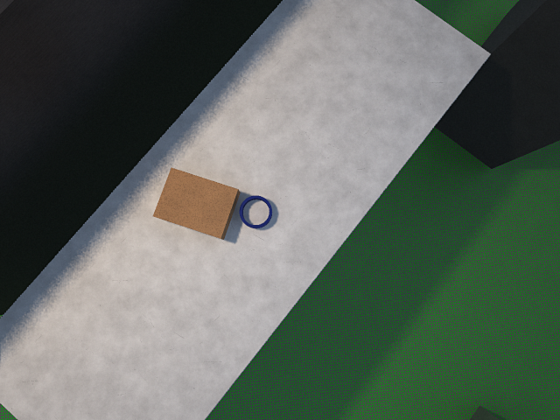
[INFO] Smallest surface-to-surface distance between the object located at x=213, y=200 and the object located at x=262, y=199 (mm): 16
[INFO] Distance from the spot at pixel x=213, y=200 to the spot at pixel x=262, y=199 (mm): 138
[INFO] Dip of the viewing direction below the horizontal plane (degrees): 82
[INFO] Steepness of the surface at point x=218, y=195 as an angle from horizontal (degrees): 0
